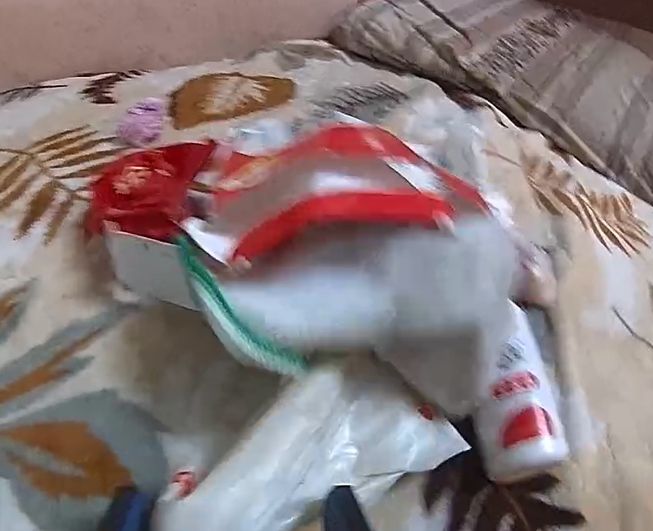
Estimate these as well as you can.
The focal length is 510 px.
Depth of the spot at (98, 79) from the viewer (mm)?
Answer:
429 millimetres
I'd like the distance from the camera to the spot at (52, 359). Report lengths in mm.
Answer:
161 millimetres
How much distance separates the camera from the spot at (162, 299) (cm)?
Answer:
19.2 centimetres
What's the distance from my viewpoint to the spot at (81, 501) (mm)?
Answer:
122 millimetres
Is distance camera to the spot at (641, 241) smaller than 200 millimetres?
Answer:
no
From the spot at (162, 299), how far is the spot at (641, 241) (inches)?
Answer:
14.2 inches
